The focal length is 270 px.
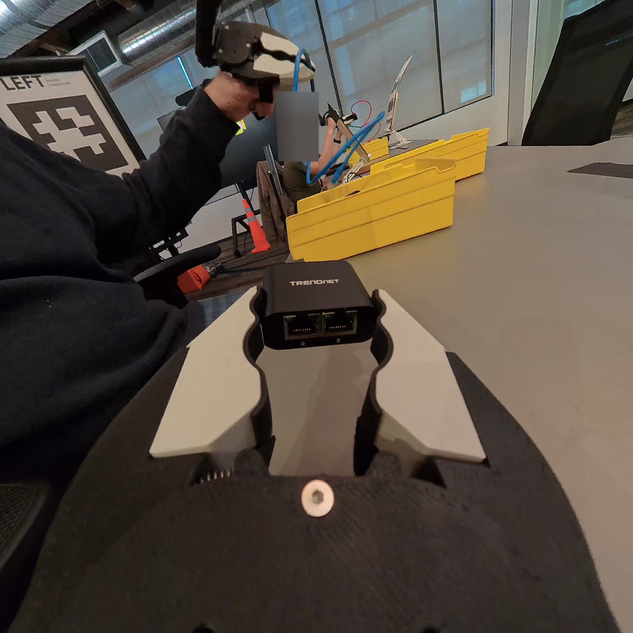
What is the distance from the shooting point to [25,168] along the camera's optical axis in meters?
0.296

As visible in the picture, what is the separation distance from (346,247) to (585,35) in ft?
4.443

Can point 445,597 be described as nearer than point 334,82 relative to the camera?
Yes

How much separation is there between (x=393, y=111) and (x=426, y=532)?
2.518 m

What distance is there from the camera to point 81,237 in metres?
0.318

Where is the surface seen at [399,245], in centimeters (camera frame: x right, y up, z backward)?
(14.5, 12.4, -46.5)

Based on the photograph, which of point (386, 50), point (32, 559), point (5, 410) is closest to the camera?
point (32, 559)

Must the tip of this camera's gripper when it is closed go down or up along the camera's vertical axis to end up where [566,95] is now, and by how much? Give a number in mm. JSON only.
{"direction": "up", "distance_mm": 824}

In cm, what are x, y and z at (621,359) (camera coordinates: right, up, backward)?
(20.1, -2.9, -17.5)

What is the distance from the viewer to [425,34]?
3.769 meters

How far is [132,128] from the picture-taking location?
4.404 meters

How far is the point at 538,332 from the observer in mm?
215

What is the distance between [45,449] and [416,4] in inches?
226.71

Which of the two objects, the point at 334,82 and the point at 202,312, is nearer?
the point at 202,312

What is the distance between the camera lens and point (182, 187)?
48.3 cm

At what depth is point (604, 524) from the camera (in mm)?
117

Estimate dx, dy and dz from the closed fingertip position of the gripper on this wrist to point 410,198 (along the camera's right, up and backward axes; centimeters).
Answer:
(15.2, 17.5, -27.6)

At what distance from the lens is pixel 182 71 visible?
4.064m

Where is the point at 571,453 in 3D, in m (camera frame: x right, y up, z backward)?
(0.136, -0.073, -0.142)

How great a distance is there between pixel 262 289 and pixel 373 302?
5.5 centimetres

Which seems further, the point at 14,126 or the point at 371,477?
the point at 14,126

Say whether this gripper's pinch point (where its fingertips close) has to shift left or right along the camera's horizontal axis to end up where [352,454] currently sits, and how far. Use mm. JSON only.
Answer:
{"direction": "right", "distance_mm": 24}

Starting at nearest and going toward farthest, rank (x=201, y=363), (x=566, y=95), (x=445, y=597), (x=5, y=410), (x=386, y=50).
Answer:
(x=445, y=597) < (x=201, y=363) < (x=5, y=410) < (x=566, y=95) < (x=386, y=50)

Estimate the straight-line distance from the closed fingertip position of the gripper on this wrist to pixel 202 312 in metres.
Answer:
0.348

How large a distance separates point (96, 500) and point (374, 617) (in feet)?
0.177

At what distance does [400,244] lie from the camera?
1.555 ft

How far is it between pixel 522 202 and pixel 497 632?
576 millimetres
